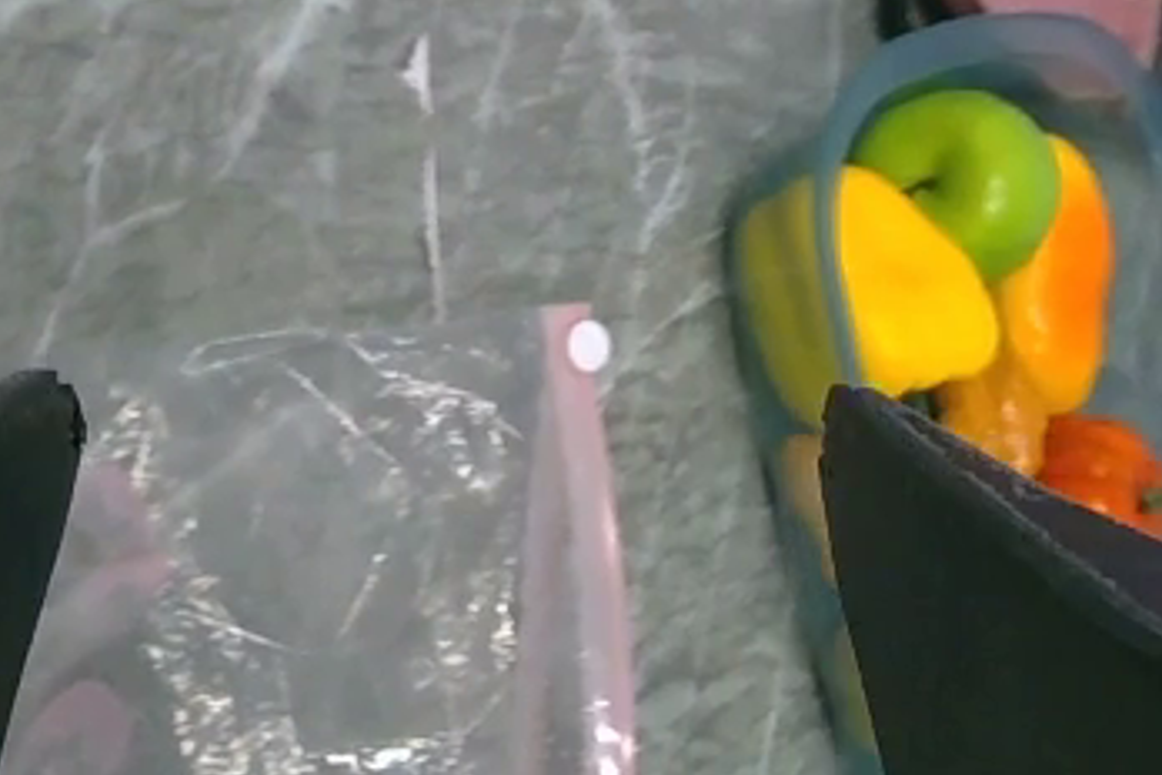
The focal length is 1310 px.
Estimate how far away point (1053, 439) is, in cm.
54.0
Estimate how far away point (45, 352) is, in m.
0.338
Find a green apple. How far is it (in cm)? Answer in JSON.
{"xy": [963, 155], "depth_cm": 48.2}
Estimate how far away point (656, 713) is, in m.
0.439
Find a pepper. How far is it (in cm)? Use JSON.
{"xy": [1053, 298], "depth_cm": 53.6}
